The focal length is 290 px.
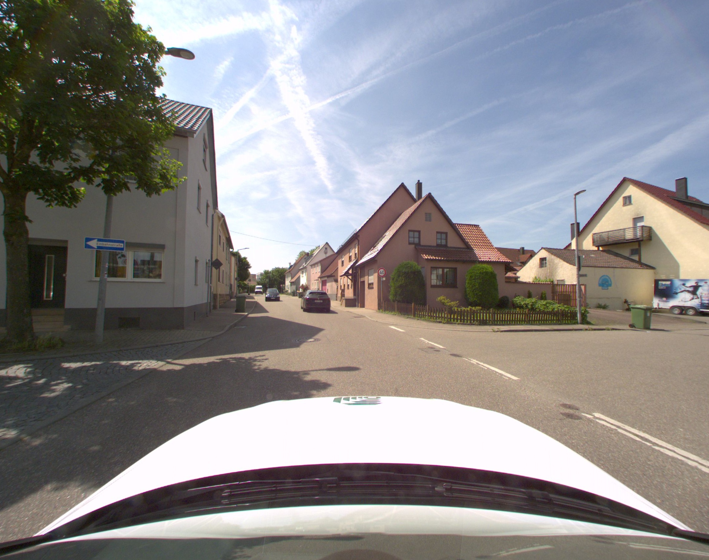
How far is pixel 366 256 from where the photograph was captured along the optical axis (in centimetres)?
2332

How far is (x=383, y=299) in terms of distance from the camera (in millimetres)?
19594

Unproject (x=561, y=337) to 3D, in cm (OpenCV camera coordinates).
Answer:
(738, 203, 1044)

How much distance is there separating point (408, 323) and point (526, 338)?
15.6ft

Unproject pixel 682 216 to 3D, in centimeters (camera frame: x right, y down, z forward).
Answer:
(2649, -503, 2387)

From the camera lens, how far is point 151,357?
6473 millimetres

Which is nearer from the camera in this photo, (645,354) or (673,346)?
(645,354)

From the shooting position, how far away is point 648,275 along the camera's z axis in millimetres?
24884

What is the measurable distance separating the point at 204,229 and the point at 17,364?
10.4 metres

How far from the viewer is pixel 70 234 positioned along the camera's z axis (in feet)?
28.9

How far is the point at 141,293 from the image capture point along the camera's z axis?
9.45 meters

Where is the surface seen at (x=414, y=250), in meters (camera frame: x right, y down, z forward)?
(4.13, -2.04, 20.37)

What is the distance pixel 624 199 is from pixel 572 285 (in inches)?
502

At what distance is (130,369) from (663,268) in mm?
35985

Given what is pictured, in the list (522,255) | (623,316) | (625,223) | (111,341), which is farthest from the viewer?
(522,255)

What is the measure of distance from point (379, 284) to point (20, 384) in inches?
656

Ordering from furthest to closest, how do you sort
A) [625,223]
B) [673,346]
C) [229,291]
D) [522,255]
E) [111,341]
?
[522,255] → [229,291] → [625,223] → [673,346] → [111,341]

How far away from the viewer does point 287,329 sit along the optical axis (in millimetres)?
11016

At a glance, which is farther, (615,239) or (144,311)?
(615,239)

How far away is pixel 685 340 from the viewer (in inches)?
395

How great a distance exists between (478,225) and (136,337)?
2347cm

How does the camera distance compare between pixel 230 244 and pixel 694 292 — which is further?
pixel 230 244

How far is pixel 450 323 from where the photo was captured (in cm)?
1326
